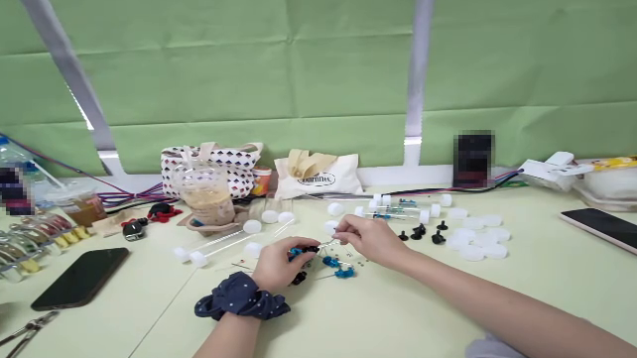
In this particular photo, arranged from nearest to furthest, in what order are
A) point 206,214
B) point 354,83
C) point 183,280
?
point 183,280, point 206,214, point 354,83

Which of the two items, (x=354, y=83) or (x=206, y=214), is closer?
(x=206, y=214)

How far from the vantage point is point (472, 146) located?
2.397 feet

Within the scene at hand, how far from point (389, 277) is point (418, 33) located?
2.011 feet

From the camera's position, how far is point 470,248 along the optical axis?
48.3 cm

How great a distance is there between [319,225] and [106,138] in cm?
67.1

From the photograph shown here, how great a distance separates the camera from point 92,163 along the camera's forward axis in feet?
2.718

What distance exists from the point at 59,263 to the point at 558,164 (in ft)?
3.319

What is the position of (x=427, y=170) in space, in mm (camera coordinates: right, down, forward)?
(259, -22, 754)

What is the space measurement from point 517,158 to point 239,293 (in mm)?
691

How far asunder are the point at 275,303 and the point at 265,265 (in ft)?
0.232

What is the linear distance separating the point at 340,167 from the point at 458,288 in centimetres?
45.8

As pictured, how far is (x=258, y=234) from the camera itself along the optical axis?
0.562m

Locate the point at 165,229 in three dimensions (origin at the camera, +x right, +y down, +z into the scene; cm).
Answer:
(-31.9, 14.2, 65.0)

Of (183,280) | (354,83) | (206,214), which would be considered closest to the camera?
(183,280)

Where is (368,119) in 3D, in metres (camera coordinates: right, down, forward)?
(0.110, -0.168, 0.728)

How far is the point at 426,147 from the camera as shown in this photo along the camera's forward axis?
73.7cm

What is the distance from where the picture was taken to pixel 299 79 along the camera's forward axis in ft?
2.305

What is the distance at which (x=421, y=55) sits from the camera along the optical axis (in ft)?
2.293

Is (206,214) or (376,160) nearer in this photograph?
(206,214)

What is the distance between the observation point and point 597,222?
0.537 m

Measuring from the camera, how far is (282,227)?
0.583 m
